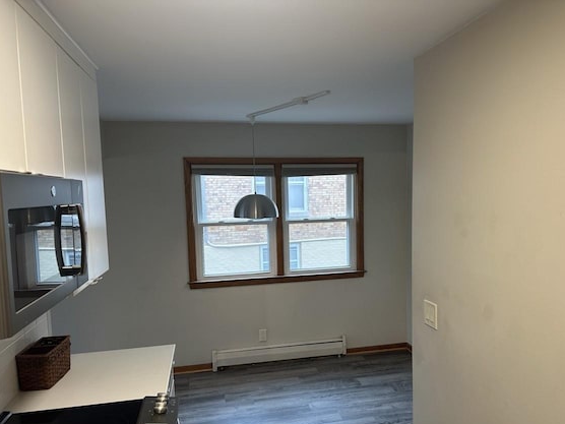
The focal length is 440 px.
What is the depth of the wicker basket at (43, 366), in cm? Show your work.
Endpoints: (43, 336), (43, 390)
True span ~ 24.2 cm
Span in the image = 390 - 336 = 54 px
Depth = focal length * true span / span in the image = 440 * 24.2 / 54 = 197.2 cm
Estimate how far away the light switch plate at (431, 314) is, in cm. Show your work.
Endpoints: (430, 300), (430, 327)
True span ~ 13.3 cm
Span in the image = 327 - 300 = 27 px
Depth = focal length * true span / span in the image = 440 * 13.3 / 27 = 216.7 cm
